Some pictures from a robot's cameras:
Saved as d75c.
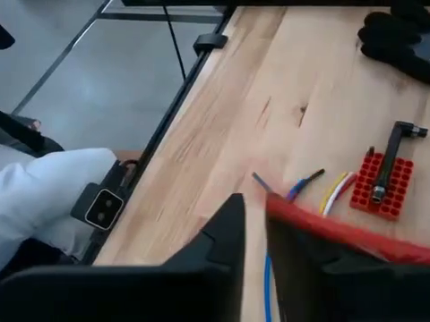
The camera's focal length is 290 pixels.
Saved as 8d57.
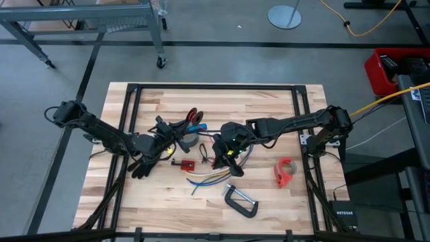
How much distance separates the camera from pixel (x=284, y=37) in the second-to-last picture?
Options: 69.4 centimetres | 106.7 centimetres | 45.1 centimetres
45.1 centimetres
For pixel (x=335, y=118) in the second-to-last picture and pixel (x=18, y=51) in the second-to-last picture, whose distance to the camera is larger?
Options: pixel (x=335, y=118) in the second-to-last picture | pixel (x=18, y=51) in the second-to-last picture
pixel (x=18, y=51) in the second-to-last picture
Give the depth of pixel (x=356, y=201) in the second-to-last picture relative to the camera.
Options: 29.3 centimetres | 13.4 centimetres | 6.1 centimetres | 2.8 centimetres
29.3 centimetres
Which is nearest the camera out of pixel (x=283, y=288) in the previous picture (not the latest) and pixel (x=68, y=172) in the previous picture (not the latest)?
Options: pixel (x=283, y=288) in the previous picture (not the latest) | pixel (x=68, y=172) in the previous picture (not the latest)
pixel (x=283, y=288) in the previous picture (not the latest)
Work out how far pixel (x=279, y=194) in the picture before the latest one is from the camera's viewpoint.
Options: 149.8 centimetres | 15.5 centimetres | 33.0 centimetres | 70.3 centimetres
33.0 centimetres
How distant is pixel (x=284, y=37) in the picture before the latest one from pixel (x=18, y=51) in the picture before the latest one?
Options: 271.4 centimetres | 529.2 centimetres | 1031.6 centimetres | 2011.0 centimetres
271.4 centimetres
